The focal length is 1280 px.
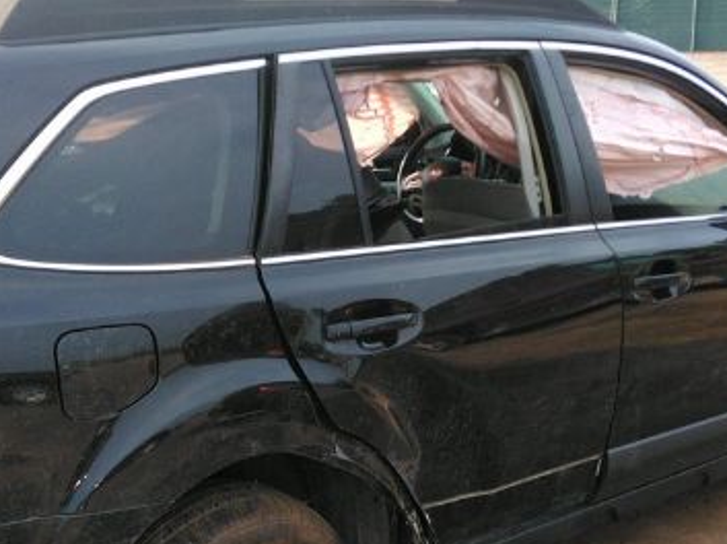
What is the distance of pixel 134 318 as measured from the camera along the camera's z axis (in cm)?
254

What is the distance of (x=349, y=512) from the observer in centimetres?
310

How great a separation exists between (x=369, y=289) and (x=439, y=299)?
0.22 m

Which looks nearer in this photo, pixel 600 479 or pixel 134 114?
pixel 134 114

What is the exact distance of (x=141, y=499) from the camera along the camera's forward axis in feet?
8.36

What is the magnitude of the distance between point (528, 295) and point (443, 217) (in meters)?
0.38

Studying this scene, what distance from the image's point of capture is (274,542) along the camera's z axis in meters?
2.82

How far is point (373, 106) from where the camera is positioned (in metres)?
4.02

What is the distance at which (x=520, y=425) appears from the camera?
3.35m

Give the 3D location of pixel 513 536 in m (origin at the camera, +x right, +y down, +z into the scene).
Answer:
(0.41, 0.72, 3.47)

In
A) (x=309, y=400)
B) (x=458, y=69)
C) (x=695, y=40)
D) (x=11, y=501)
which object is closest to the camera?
(x=11, y=501)

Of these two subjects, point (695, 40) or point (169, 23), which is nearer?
point (169, 23)

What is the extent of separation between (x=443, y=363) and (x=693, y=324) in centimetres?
104

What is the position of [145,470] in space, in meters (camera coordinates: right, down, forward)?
(-0.44, 0.40, 2.54)

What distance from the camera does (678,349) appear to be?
3.78 m

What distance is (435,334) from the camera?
3.09 m

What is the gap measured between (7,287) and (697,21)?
4351 cm

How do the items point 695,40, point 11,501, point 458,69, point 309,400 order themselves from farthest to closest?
point 695,40, point 458,69, point 309,400, point 11,501

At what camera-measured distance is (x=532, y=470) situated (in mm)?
3444

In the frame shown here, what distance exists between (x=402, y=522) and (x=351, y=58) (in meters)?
1.14

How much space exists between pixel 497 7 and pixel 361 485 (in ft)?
4.57

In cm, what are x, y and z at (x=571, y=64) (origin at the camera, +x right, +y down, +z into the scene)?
(58, -57, 368)

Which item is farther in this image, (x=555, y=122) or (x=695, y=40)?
(x=695, y=40)
